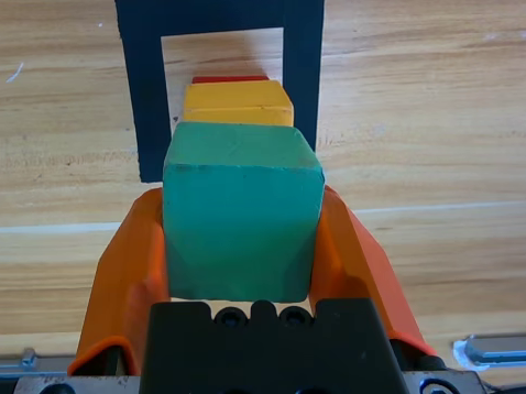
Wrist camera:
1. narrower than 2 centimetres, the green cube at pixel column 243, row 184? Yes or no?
no
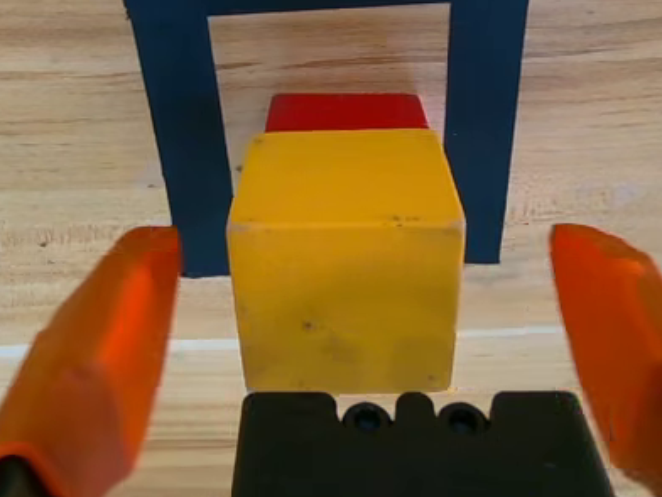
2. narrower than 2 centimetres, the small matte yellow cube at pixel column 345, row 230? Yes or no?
no
